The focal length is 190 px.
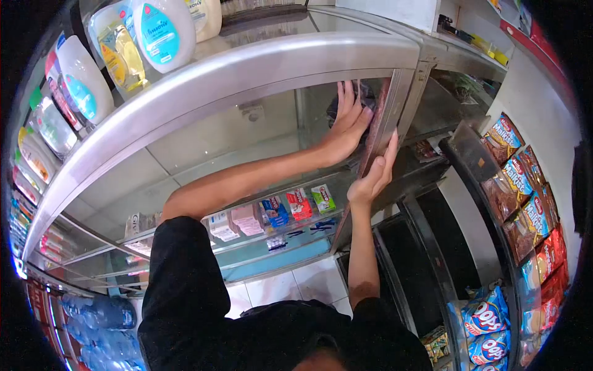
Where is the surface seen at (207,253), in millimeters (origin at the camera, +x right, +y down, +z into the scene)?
(-146, 104, 274)

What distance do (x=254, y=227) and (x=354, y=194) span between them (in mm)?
291

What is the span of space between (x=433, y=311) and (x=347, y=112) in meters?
0.501

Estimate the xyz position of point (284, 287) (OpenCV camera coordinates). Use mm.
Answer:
(-72, 555, 972)

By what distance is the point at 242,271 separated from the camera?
0.870m

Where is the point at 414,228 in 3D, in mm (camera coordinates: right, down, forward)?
(280, 92, 385)

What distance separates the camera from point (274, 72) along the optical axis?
132 mm

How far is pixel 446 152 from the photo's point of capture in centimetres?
22.8

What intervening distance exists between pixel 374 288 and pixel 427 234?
171 mm

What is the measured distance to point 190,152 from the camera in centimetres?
66.5

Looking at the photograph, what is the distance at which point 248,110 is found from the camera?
60.4cm

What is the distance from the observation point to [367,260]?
1.165ft

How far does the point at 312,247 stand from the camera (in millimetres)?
965

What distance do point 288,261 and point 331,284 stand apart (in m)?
0.301

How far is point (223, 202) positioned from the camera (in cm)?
27.7

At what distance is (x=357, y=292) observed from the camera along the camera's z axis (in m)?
0.373
